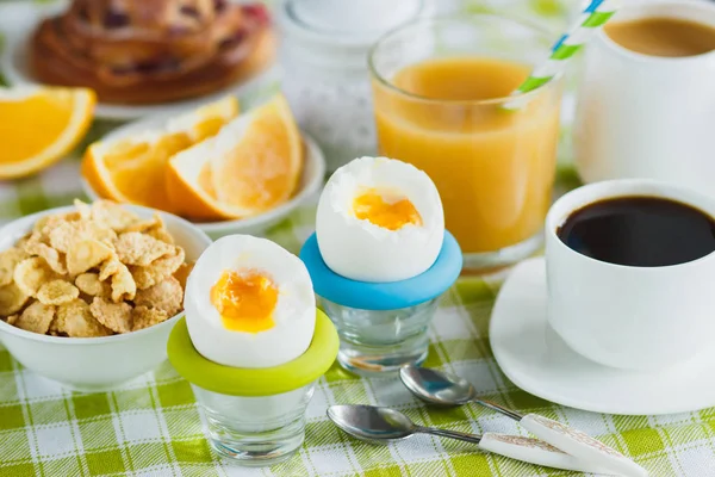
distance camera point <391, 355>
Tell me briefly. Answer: 618 millimeters or so.
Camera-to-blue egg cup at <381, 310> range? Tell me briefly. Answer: About 596 millimeters from the camera.
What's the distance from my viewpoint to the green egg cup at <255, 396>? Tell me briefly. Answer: 543 millimeters.
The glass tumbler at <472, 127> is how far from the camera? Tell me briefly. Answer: I'd estimate 650 millimeters.
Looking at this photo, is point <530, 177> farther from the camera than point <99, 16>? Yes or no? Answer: no
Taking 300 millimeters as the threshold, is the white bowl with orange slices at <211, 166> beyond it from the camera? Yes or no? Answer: yes
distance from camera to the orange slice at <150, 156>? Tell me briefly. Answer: Looks like 704 millimeters.
